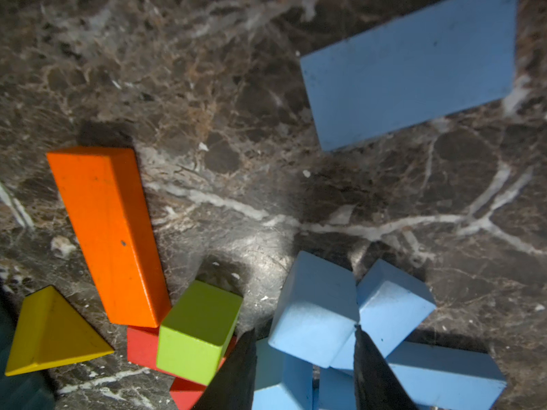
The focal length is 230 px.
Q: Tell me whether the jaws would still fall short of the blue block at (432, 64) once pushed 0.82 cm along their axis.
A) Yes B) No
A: A
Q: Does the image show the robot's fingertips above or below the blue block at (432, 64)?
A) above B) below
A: B
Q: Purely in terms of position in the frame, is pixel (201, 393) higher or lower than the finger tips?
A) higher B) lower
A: B
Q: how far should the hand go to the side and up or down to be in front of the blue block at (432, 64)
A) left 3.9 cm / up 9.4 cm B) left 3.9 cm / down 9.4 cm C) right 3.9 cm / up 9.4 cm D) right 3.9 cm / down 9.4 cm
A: C
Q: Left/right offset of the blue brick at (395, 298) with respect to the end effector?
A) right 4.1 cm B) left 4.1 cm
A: A
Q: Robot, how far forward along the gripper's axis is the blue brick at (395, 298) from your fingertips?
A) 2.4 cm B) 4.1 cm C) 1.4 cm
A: C
